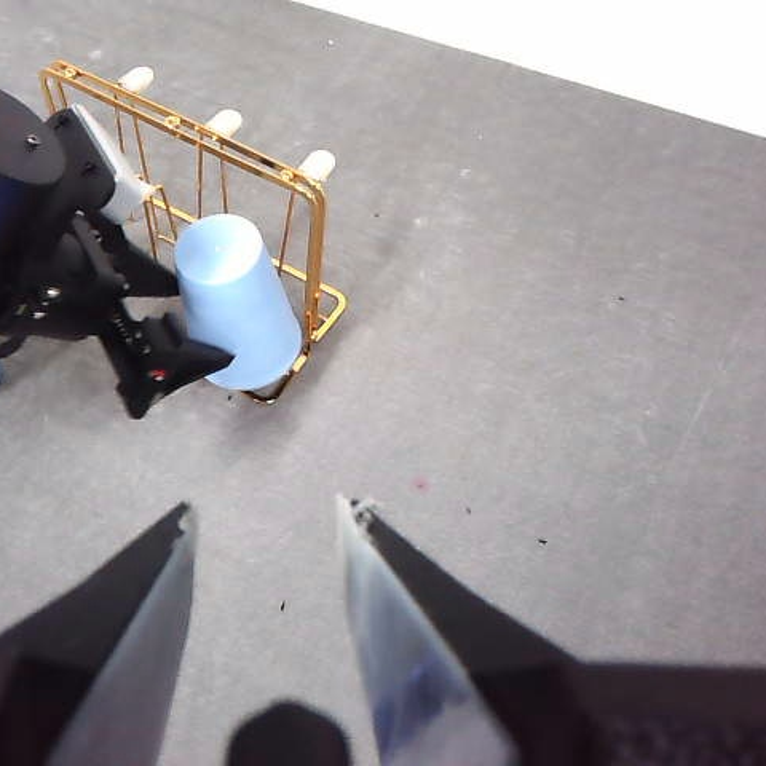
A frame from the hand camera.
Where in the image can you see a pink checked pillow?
No pink checked pillow visible
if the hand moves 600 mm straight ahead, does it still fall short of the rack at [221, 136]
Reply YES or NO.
NO
